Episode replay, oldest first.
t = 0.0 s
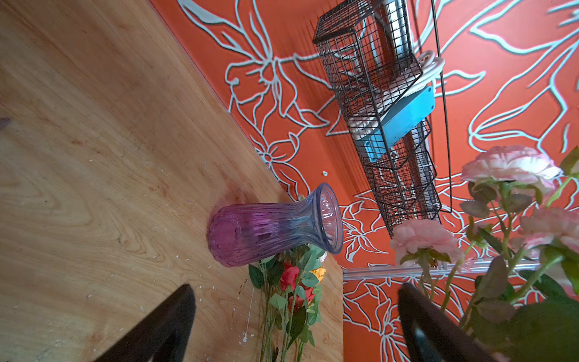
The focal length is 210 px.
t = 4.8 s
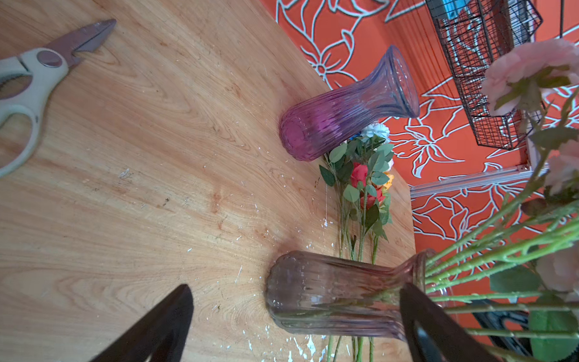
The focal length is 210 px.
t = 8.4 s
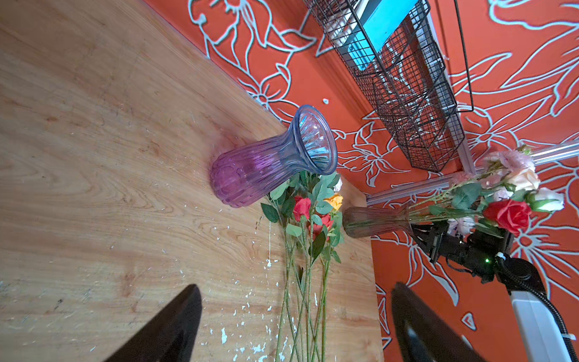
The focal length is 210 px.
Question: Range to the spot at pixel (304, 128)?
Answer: 11.8 in

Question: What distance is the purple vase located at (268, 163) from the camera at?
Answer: 12.9 in

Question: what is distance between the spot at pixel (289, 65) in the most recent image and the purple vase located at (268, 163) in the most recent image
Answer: 11.8 in

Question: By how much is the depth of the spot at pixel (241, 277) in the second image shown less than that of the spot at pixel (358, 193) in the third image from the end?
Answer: 14.8 in

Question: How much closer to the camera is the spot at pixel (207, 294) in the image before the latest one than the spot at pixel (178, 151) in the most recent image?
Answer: 4.4 in

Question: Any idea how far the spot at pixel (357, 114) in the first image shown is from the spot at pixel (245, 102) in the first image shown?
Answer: 11.5 in

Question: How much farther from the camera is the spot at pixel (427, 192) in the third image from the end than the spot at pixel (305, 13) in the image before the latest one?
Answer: 3.5 in

